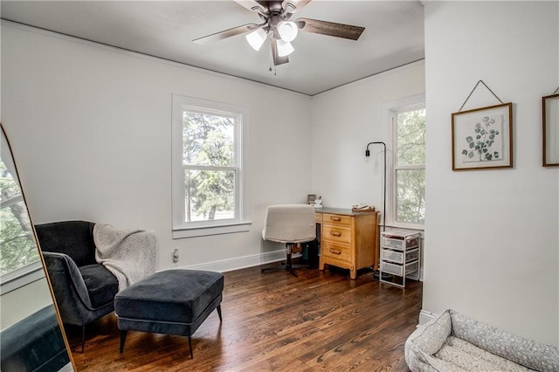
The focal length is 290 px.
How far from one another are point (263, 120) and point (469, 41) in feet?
8.87

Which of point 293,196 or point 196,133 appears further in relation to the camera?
point 293,196

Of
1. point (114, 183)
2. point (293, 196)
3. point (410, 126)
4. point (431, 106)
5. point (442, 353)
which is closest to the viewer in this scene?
point (442, 353)

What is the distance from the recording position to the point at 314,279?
3508mm

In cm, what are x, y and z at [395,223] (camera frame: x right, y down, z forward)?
(151, 48, 374)

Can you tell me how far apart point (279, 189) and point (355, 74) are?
1.93 m

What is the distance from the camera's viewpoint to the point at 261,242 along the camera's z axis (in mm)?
4203

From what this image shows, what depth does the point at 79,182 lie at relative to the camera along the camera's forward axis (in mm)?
2883

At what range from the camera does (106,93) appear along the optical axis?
3035 mm

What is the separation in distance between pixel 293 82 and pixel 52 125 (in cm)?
294

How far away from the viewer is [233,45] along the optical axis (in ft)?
9.97

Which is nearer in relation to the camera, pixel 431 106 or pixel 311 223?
pixel 431 106

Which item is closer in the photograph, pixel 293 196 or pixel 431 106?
pixel 431 106

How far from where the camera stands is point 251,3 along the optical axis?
2.10 m

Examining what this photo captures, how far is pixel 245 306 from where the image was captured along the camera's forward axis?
2.74 m

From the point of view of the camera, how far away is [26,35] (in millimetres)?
2639

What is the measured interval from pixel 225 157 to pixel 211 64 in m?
1.18

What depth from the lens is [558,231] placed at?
1708mm

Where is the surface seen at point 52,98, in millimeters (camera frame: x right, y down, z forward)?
(-2182, -845, 2764)

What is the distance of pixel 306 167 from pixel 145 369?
356 centimetres

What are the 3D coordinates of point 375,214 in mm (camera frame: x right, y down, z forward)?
(1271, 377, 3816)

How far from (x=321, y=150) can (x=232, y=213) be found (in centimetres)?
178

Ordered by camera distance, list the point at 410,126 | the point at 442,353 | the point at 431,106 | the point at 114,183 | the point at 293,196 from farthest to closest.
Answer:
the point at 293,196
the point at 410,126
the point at 114,183
the point at 431,106
the point at 442,353
